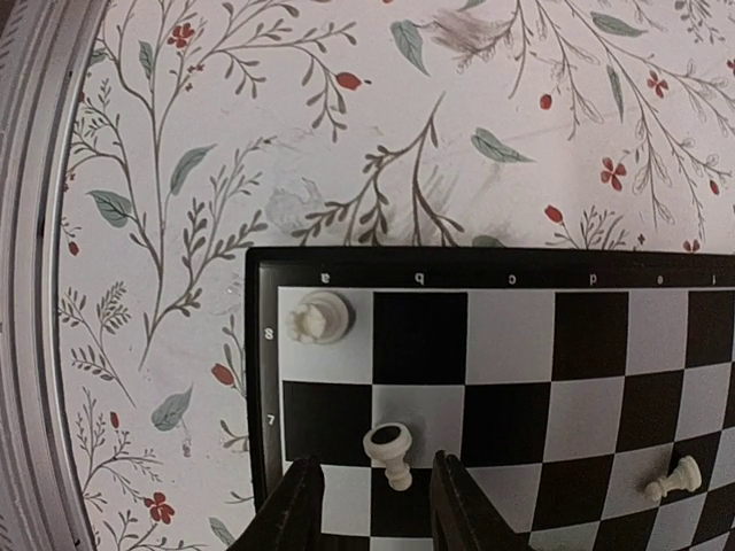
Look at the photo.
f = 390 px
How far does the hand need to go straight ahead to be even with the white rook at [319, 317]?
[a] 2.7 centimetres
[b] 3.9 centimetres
a
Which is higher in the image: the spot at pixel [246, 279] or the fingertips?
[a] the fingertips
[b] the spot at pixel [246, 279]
b
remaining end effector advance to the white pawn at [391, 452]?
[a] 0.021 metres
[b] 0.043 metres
a
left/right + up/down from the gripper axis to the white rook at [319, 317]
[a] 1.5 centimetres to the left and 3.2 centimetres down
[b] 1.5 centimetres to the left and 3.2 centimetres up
b
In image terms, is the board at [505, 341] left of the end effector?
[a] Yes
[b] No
b
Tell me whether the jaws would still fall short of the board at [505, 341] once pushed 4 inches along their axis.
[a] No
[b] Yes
a
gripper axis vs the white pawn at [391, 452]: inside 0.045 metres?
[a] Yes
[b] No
a
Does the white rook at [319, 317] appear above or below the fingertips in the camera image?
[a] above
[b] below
a
